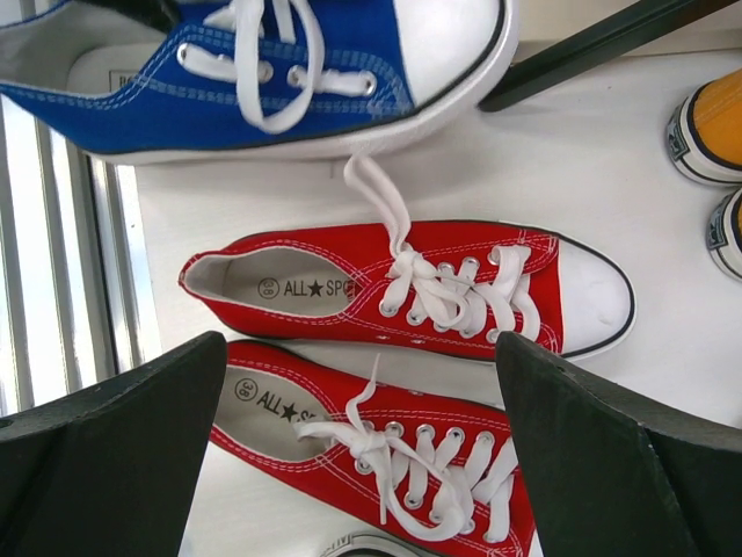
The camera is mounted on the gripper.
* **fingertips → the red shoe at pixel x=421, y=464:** 109 millimetres
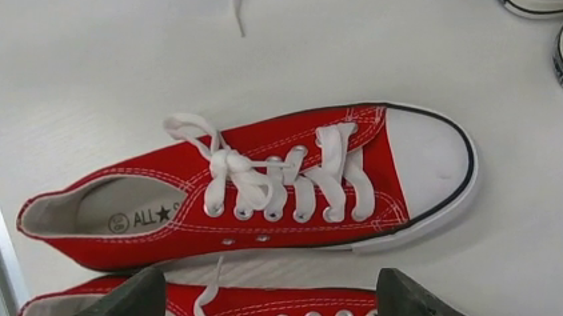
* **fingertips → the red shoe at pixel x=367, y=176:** 145 millimetres
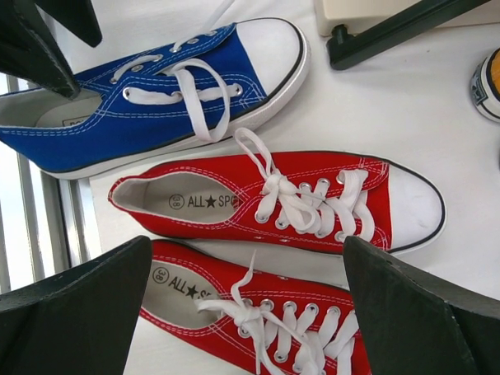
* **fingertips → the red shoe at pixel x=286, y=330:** 100 millimetres
